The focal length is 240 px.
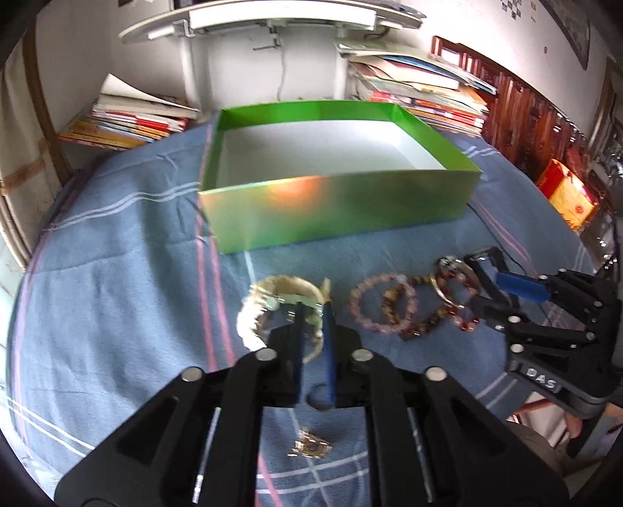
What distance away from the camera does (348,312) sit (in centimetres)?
18.4

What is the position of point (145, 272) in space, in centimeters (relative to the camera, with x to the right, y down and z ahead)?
(-16.2, 2.4, 19.4)

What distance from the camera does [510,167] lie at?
382 mm

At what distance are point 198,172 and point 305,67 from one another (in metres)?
0.421

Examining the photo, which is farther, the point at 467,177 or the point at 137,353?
the point at 467,177

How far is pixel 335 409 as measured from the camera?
0.444ft

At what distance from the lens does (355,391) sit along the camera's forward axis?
6.6cm

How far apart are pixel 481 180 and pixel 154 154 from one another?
1.903 feet

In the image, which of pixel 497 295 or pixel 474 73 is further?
pixel 474 73

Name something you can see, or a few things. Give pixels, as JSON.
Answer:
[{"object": "cream bracelet", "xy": [273, 296]}]

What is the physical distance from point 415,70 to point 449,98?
0.115 meters

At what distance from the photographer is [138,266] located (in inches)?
7.80

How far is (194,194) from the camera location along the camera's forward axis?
269 millimetres

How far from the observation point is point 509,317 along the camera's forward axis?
118mm

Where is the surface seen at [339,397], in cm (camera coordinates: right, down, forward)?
(0.9, 4.8, 6.5)

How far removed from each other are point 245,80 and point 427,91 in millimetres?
420

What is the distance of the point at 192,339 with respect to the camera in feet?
0.527

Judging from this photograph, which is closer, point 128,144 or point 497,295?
point 497,295
